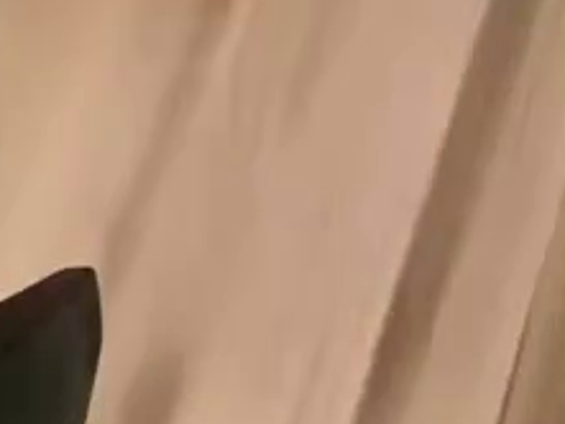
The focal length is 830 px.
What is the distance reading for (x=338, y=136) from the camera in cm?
29.1

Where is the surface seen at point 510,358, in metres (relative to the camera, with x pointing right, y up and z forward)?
(0.076, -0.048, 0.274)

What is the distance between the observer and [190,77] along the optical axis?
30.0cm

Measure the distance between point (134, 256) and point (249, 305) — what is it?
44mm

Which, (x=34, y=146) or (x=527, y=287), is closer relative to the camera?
(x=527, y=287)

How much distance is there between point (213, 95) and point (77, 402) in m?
0.206

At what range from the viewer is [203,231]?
291mm

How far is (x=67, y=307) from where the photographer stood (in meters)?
0.096

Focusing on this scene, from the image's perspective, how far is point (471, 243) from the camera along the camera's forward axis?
28.1 cm

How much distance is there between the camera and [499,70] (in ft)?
0.948

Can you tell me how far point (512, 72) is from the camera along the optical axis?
288 mm

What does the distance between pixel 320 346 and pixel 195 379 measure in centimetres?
4.3

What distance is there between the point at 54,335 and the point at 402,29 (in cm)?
22.7

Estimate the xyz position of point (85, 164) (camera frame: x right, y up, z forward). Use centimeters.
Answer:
(-7.0, 1.7, 29.9)

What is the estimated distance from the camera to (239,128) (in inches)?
11.63

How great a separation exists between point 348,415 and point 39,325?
0.201 m

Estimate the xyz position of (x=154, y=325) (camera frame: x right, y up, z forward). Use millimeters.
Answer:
(-43, -38, 288)

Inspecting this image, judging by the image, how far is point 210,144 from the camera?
0.970 ft

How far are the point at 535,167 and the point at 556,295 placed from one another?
0.044m

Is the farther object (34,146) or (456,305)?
(34,146)
